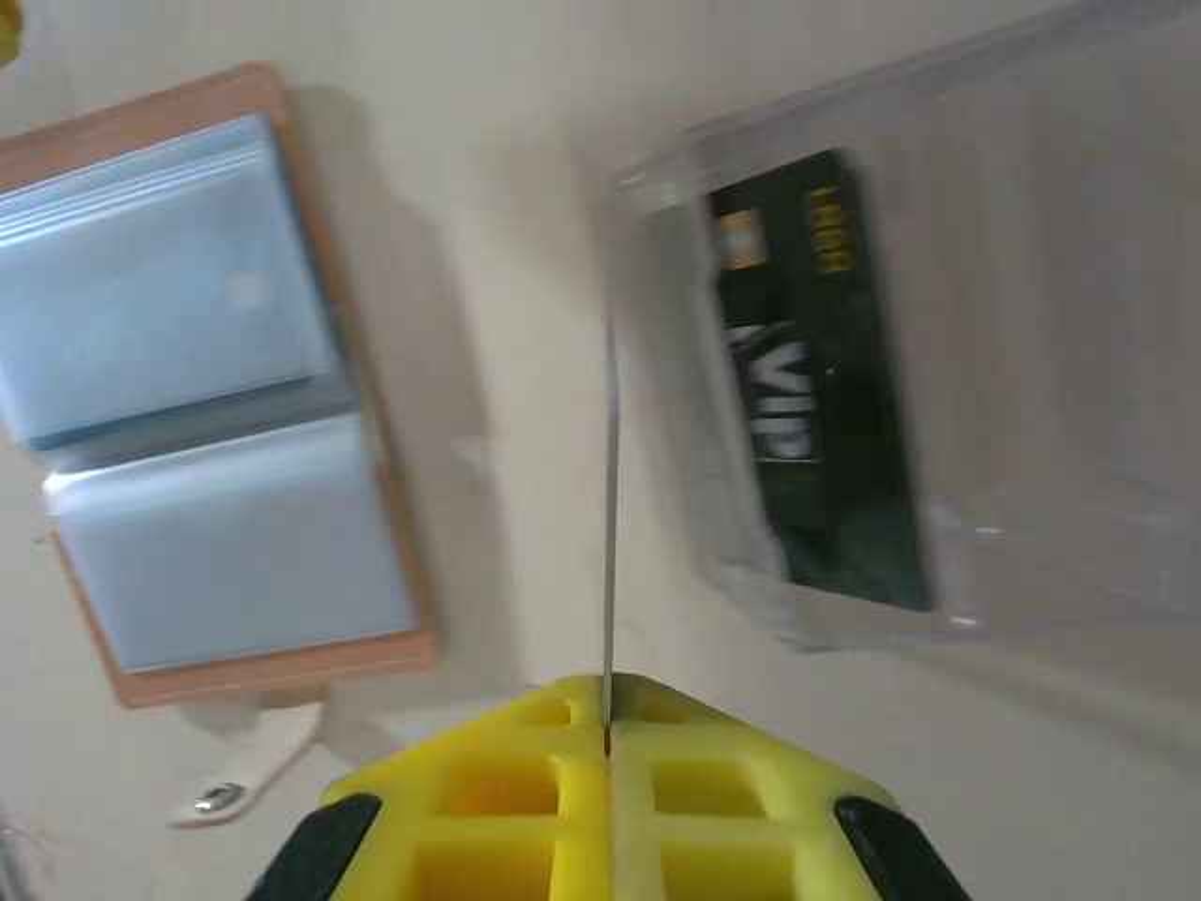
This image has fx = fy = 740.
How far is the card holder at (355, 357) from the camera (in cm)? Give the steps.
Physical size: about 15.8 cm
Edge pixels: (103, 111), (274, 691)
Size in pixels = sqrt((274 - 103)^2 + (691 - 111)^2) = 605 px
Distance from the camera = focal length * physical size / size in pixels = 740 * 15.8 / 605 = 19.3 cm
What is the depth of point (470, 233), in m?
0.181
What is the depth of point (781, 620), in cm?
19.4
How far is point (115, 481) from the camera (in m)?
0.197
